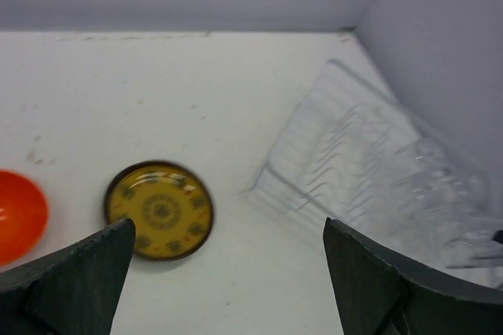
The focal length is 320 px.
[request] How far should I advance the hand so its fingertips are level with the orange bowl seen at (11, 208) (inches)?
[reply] 5.9 inches
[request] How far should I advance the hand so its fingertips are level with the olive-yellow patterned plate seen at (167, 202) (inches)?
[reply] 8.3 inches
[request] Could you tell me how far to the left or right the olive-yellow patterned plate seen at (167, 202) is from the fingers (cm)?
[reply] 9.9 centimeters to the left
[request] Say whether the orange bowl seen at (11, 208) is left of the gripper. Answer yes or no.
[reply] yes
